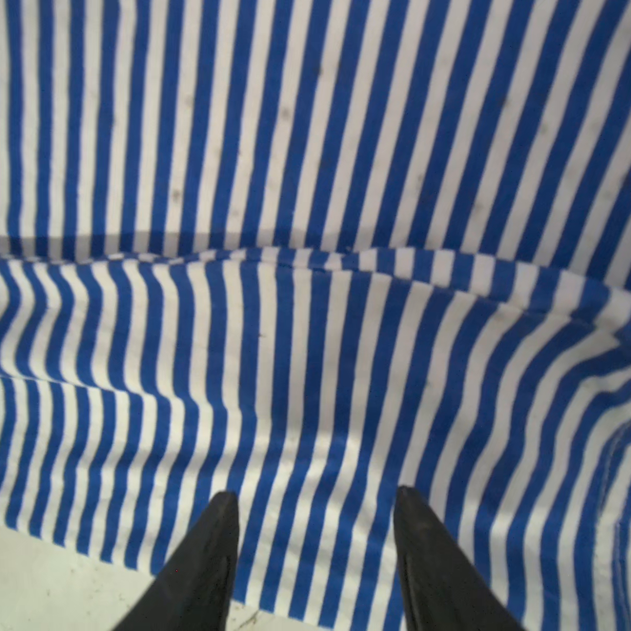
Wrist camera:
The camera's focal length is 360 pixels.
Prompt: how far to strafe and how far to raise or lower to aim at the striped cloth @ (306, 255)
Response: 0.1 cm to the left; 5.4 cm up

